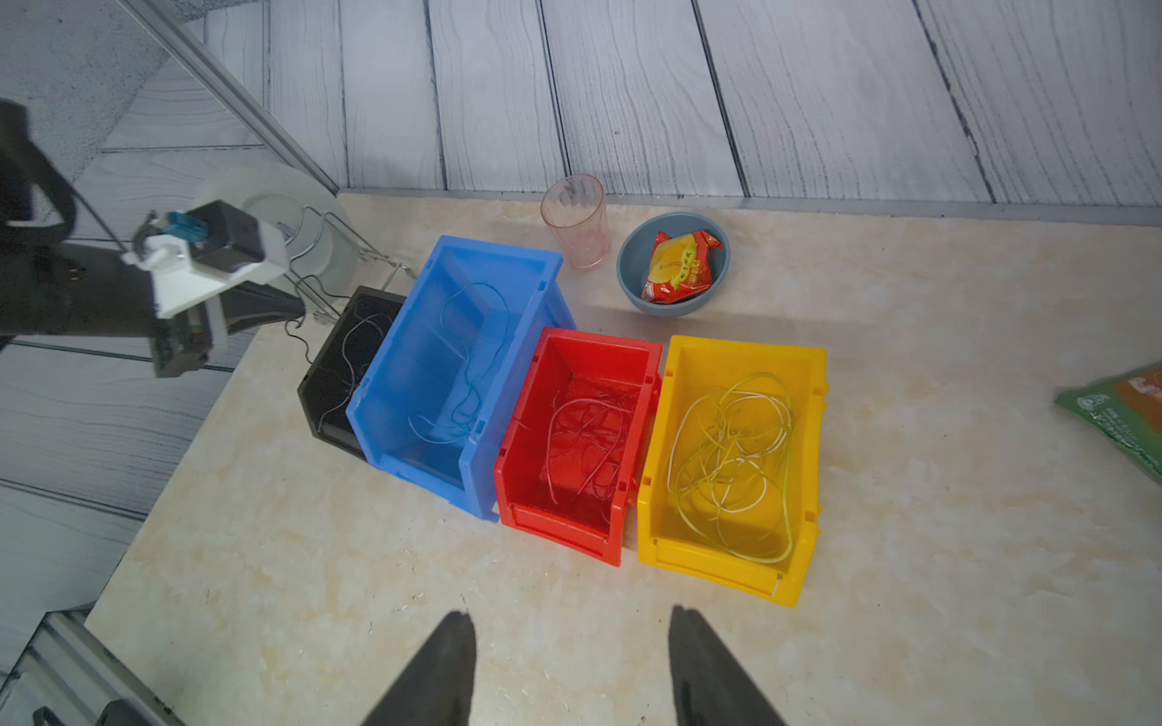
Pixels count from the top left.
which direction does the blue bin at 433,402 need to be dragged to reach the blue bowl at 679,222, right or left?
right
Is the blue bin at 433,402 positioned on the right or on the left of the yellow bin at 708,366, as seen in the image?
left
In the wrist camera image, which vertical direction is the blue bowl at 679,222 from the blue bin at 433,402? Reply with down or up.
up
